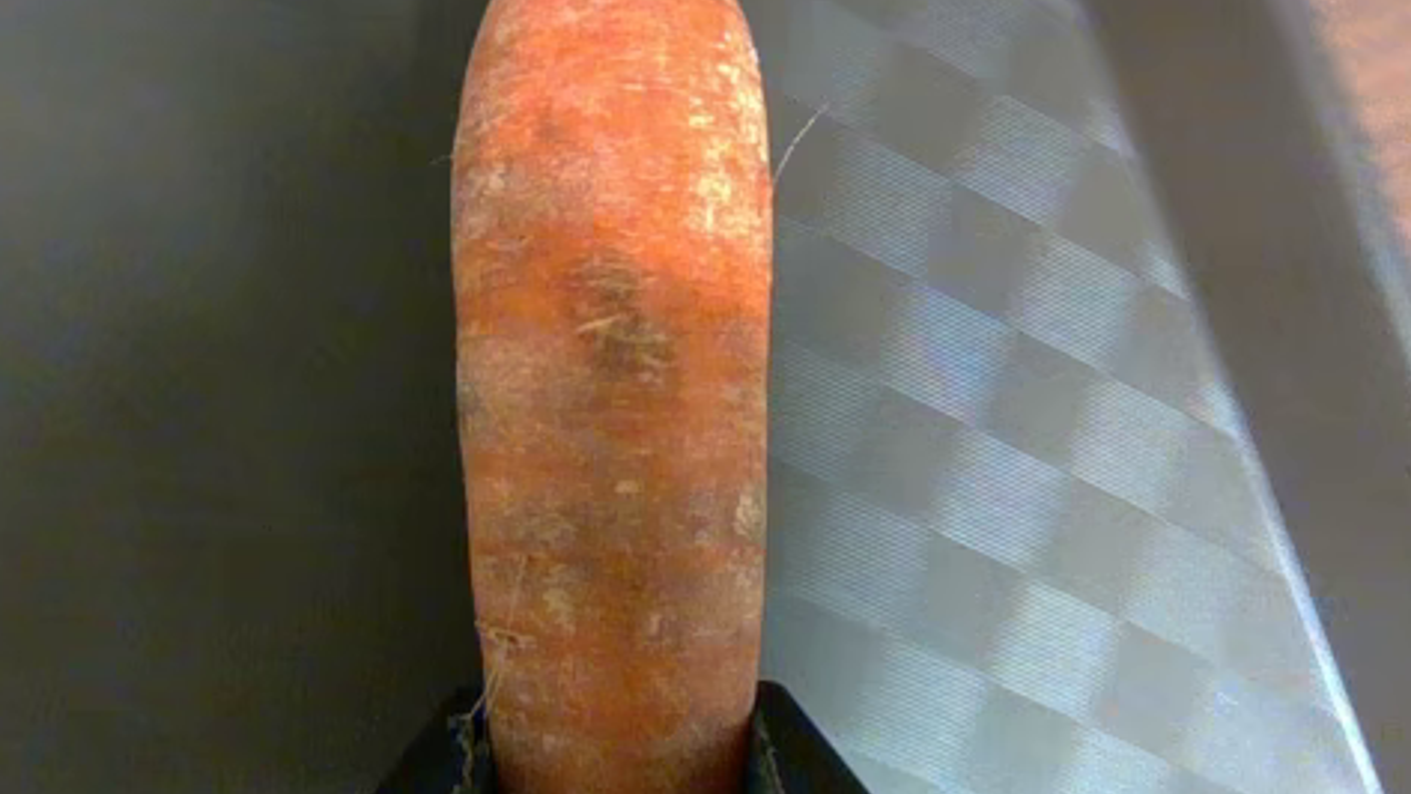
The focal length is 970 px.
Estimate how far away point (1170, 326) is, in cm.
11.2
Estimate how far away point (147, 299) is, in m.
0.098
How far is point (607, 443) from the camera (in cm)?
7.4
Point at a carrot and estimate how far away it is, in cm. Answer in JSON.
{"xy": [610, 141], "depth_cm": 7.5}
